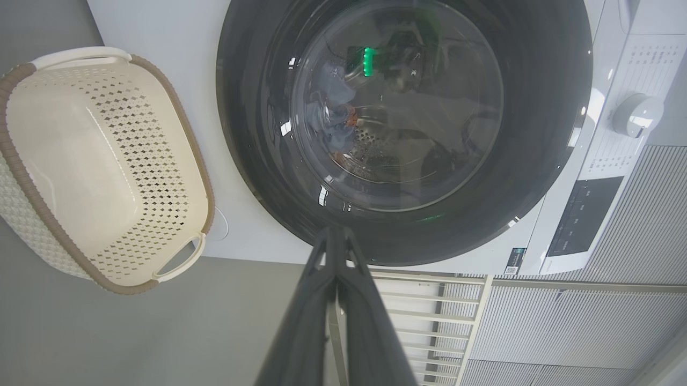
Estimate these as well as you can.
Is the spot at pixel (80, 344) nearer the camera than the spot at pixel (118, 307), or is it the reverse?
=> the spot at pixel (80, 344)
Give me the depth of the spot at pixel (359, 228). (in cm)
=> 40.9 cm
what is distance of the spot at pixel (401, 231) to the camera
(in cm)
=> 39.9 cm
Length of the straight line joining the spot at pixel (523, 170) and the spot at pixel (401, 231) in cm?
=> 18.2 cm
